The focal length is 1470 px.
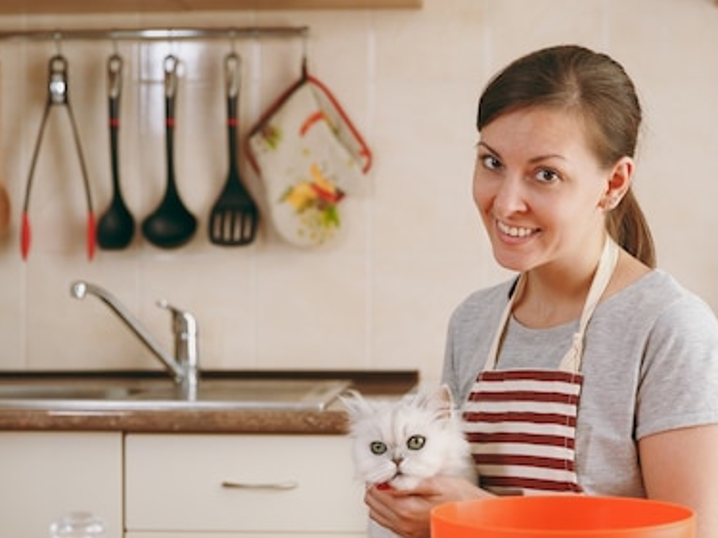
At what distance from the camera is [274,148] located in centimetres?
307

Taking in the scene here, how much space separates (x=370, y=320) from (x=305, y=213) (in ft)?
0.88

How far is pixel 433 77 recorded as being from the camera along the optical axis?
3104 mm

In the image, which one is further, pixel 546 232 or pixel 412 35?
pixel 412 35

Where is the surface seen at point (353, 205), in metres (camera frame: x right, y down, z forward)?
(-0.01, -0.13, 3.12)

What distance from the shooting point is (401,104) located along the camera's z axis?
3.11 meters

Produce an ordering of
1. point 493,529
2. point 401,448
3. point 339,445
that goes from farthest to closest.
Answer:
point 339,445 → point 401,448 → point 493,529

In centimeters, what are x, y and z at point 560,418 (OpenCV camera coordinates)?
(23, 17, 164)

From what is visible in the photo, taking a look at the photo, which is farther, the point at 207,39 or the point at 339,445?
the point at 207,39

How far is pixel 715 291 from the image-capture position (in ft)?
10.0

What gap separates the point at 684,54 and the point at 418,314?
78 cm

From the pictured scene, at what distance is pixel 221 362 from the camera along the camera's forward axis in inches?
124

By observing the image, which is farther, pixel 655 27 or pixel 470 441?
pixel 655 27

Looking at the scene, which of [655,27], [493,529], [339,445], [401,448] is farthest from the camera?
[655,27]

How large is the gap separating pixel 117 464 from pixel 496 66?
1160mm

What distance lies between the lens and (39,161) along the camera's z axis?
320 cm

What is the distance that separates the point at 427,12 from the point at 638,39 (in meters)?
0.44

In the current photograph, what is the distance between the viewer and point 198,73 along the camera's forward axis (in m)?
3.15

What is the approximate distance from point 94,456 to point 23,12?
1.09 metres

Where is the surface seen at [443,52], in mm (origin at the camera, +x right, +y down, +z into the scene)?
(177, -455, 3098)

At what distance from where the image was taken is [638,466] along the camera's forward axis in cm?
161

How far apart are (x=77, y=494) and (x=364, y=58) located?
1.11m

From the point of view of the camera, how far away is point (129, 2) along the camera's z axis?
3.04 meters
